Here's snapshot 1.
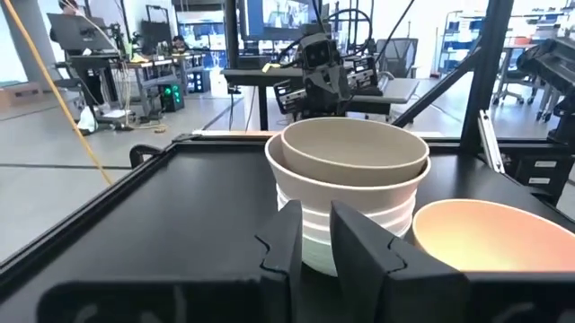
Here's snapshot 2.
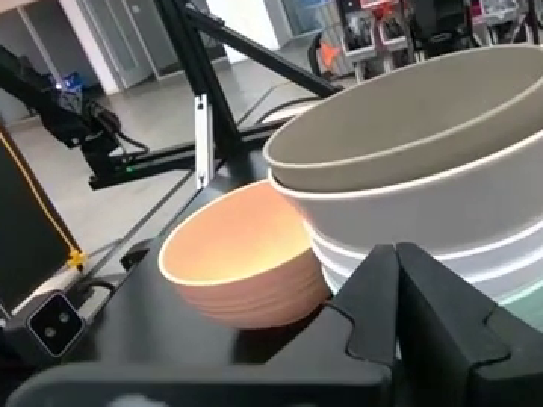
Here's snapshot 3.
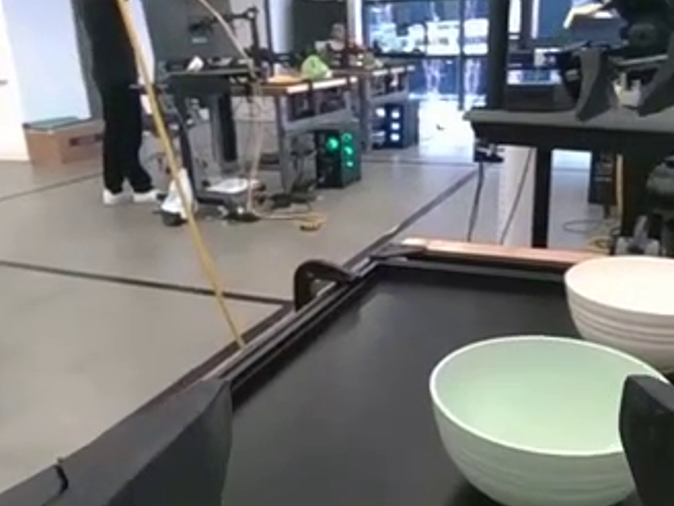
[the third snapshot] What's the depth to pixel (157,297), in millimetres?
~3305 millimetres.

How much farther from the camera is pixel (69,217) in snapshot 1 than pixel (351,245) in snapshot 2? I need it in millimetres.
225 millimetres.

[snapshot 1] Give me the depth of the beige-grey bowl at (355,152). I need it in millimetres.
~376 millimetres.

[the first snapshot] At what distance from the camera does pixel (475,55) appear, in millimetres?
~624 millimetres.

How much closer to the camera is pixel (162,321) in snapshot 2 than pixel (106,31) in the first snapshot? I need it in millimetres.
3377 millimetres.

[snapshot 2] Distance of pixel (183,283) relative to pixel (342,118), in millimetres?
~146 millimetres.

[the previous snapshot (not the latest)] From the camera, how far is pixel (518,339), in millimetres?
~59 millimetres.

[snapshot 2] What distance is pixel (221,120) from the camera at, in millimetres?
~752 millimetres.

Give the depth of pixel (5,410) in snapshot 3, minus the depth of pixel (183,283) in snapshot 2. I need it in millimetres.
1999 millimetres.

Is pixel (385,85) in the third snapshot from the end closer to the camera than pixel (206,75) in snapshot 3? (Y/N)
Y.

